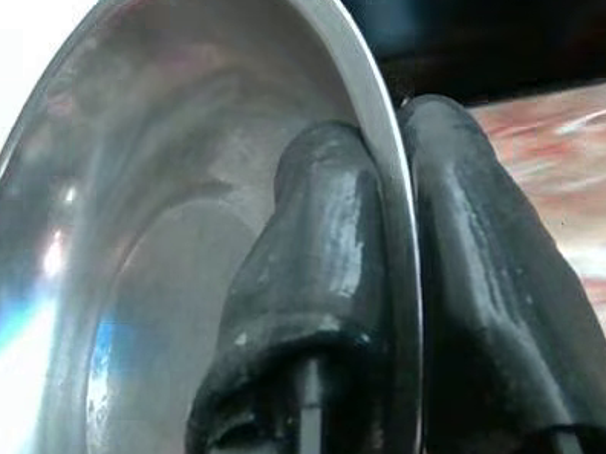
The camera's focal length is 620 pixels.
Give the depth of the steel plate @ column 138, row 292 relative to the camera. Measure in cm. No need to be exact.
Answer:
Estimated at 18 centimetres.
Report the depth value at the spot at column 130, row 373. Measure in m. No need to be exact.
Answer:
0.18 metres.
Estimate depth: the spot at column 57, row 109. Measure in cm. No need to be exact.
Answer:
Roughly 19 centimetres from the viewpoint.
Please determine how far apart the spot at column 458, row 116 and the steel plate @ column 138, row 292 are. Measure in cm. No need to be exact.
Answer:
Looks like 13 centimetres.
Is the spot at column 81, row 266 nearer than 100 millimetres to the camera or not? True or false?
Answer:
false
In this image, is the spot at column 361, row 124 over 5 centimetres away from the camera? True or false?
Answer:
true
